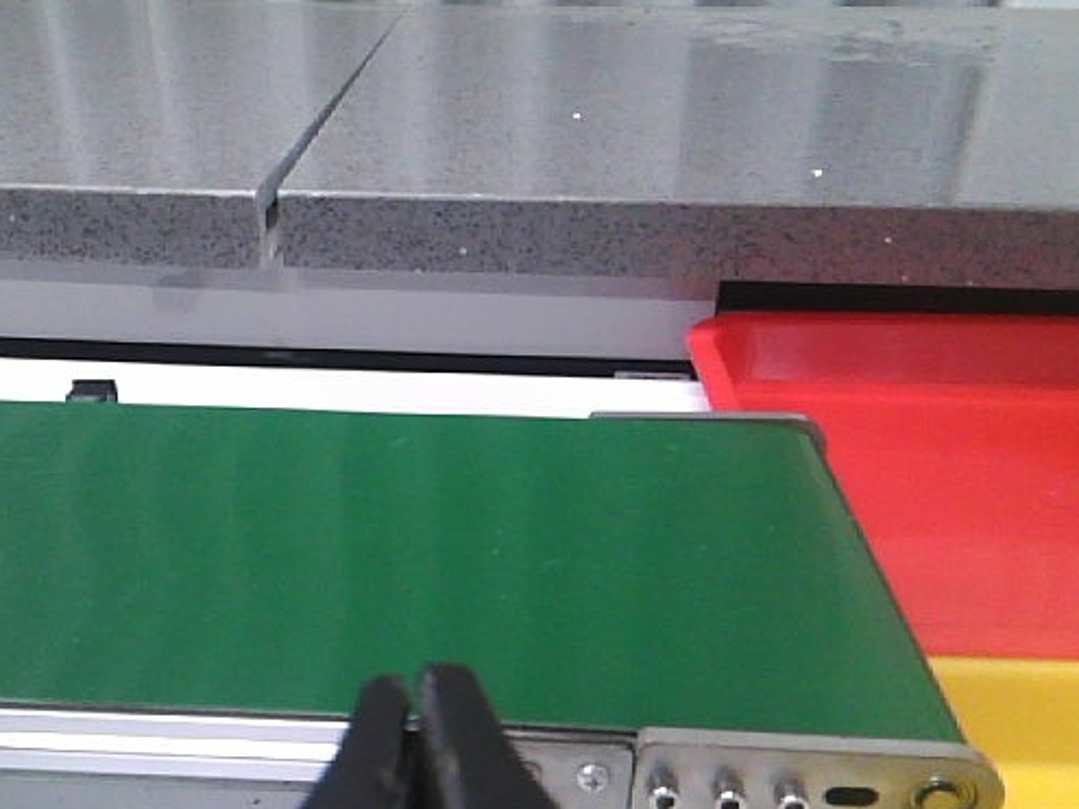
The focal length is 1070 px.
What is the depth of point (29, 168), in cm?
54.8
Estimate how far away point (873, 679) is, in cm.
25.9
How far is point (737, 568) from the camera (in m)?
0.298
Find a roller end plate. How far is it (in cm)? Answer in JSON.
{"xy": [807, 779], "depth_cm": 24.2}
